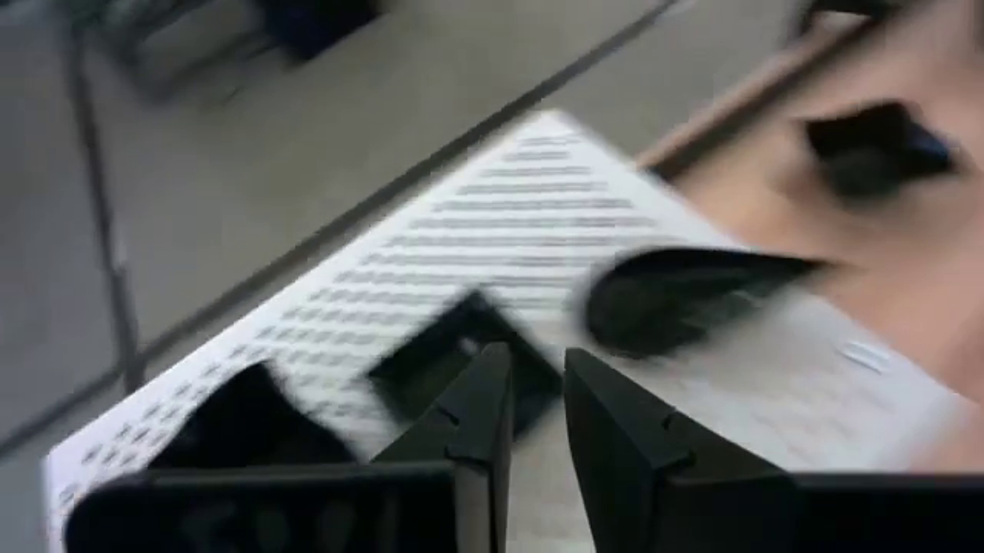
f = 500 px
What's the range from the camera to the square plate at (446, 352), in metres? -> I'd estimate 0.203 m.
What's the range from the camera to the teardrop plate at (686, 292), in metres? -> I'd estimate 0.191 m.
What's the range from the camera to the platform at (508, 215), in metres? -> I'd estimate 0.255 m.
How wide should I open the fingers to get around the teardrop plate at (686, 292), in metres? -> 0.034 m or so.
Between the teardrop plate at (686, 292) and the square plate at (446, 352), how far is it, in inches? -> roughly 3.8 in
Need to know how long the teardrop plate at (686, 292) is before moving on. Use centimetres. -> I'd guess 7.9 cm.
